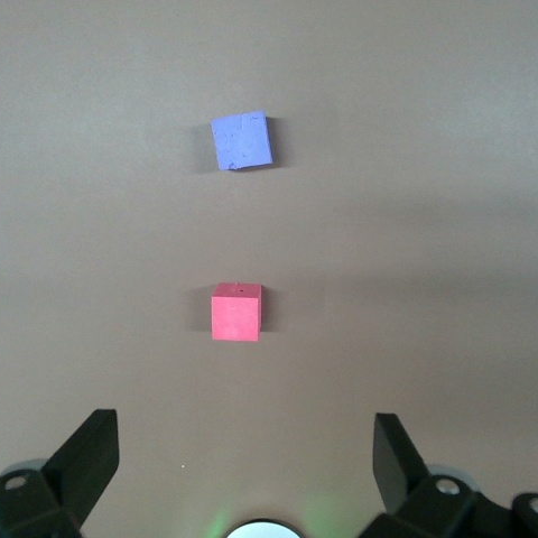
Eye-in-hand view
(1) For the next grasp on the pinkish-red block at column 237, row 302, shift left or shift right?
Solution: Left
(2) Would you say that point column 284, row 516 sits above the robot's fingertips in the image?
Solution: No
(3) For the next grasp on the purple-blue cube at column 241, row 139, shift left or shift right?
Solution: Left
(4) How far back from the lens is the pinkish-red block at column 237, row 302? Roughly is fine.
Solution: 22 inches
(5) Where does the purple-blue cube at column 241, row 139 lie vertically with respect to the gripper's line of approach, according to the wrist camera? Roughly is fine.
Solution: 7 inches up
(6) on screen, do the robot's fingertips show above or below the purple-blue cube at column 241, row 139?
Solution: Below
